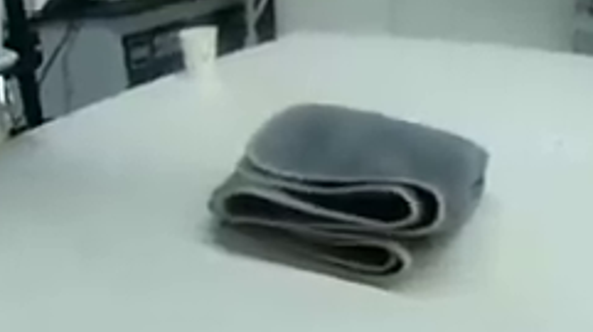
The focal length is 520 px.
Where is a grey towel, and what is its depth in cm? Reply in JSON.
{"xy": [348, 188], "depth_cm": 36.3}
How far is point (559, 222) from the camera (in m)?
0.422
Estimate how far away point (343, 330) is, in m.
0.312
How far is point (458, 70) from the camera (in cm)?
93.6
